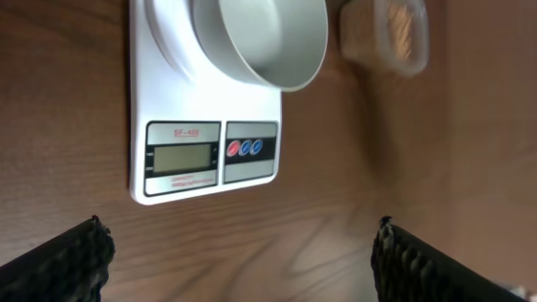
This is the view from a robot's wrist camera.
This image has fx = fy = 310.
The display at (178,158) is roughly 2 cm across.
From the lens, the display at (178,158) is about 24 cm away.
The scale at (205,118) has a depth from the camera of 25 cm.
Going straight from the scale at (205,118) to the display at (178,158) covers 4 cm.
